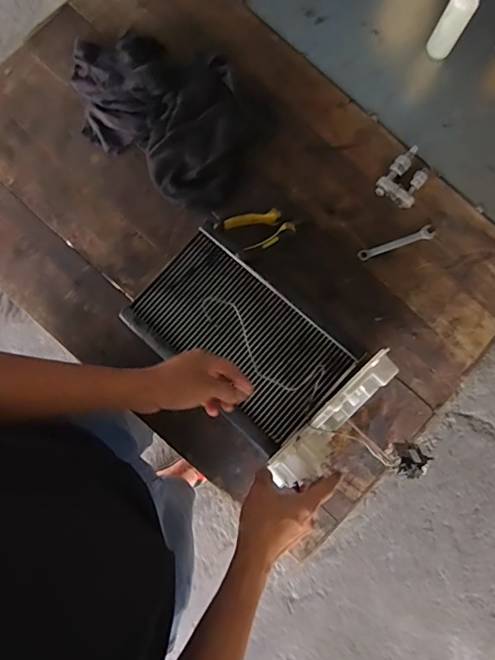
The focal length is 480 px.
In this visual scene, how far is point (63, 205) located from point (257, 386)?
0.422m

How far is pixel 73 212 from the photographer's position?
2.500ft

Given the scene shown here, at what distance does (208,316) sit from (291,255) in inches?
6.24

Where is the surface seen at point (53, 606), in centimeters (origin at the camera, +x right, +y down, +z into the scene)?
(-12.6, 18.0, 31.1)

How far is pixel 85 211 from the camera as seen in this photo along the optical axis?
0.761m

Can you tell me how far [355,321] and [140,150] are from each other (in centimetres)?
43.2

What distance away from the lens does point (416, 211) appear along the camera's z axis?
75.5cm

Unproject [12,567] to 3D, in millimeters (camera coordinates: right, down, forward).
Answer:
(-150, 152, 309)

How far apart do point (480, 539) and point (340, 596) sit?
462 millimetres

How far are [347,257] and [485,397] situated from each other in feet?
3.260

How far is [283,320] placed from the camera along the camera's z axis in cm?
67.2

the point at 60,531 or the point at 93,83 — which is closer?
the point at 60,531

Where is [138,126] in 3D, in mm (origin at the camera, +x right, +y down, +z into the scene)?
(-167, -315, 749)

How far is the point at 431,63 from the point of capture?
2.608 feet

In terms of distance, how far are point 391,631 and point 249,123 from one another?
1.416 meters

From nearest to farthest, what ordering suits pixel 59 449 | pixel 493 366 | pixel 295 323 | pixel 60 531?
pixel 60 531 < pixel 59 449 < pixel 295 323 < pixel 493 366

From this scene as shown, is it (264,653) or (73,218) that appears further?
(264,653)

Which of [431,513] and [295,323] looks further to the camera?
[431,513]

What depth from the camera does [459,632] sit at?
1.364 metres

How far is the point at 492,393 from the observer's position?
147.0cm

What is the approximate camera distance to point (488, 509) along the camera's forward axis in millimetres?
1421

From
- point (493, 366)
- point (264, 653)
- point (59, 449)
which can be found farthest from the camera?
point (493, 366)

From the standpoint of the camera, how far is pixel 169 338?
68.8 centimetres
